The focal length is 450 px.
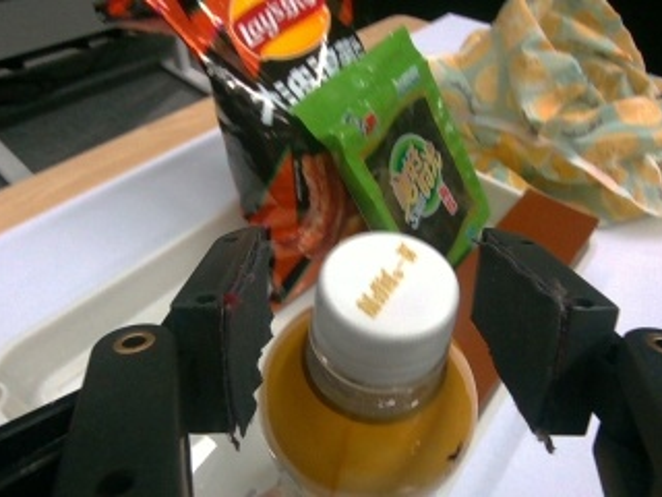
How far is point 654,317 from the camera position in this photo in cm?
30.1

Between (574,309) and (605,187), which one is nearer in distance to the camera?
(574,309)

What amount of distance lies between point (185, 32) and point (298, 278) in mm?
147

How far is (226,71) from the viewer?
228 mm

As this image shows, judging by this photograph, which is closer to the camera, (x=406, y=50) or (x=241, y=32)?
(x=241, y=32)

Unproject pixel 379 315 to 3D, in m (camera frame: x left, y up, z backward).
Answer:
(-0.009, -0.013, -0.087)

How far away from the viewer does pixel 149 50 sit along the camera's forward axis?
1.99 metres

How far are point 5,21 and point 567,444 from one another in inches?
70.76

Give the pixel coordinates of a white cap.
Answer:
(389, 301)

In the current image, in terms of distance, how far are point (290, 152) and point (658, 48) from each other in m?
1.40

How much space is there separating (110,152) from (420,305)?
437 millimetres

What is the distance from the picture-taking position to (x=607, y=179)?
33.1 cm

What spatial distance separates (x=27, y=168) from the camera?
4.470ft

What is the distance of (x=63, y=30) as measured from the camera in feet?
4.92

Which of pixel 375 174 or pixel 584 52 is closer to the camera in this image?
pixel 375 174

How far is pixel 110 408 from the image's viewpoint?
2.23 inches

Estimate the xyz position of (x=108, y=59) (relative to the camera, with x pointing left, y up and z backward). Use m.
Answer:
(0.959, 0.816, -1.925)

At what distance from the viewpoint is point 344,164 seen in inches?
9.52
